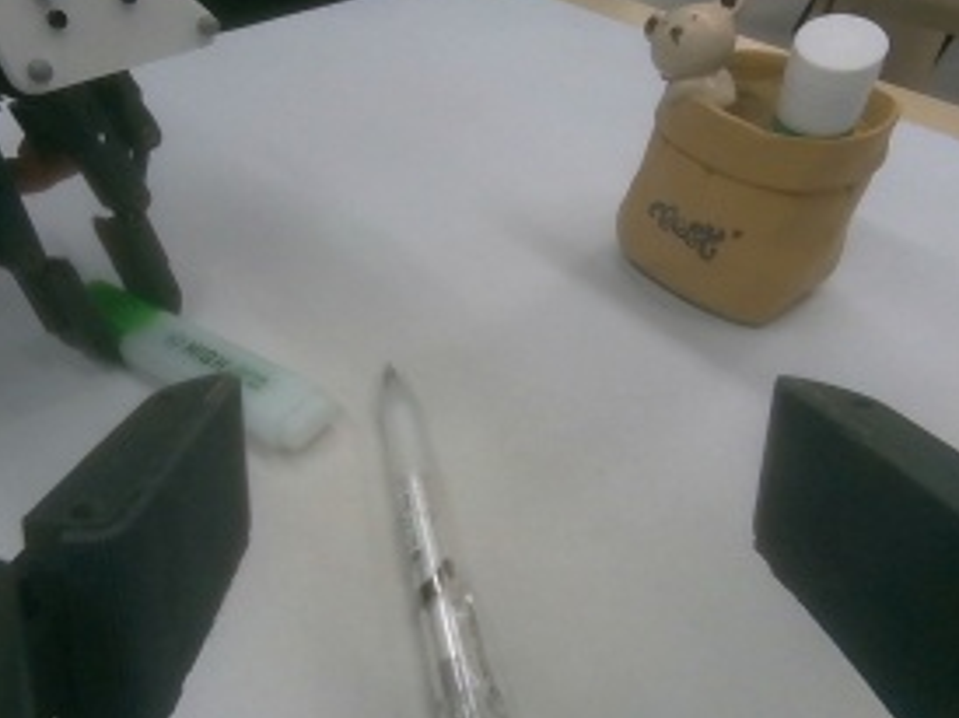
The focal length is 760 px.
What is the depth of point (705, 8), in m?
0.251
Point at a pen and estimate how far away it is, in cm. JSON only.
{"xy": [439, 562], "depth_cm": 20.3}
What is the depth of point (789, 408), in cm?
9.3
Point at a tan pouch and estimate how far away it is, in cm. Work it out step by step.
Position in the image: (750, 208)
Endpoints: (649, 147), (850, 221)
Apparent size = sqrt((850 - 649)^2 + (221 - 147)^2) = 214 px
Physical size ≈ 7.4 cm
Distance from the camera = focal length * physical size / apparent size = 760 * 7.4 / 214 = 26.3 cm
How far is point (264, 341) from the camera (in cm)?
28.4
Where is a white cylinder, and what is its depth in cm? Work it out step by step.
Position in the image: (831, 71)
Endpoints: (789, 63), (873, 87)
Apparent size = sqrt((873 - 789)^2 + (87 - 63)^2) = 87 px
Physical size ≈ 2.5 cm
Distance from the camera = focal length * physical size / apparent size = 760 * 2.5 / 87 = 21.8 cm
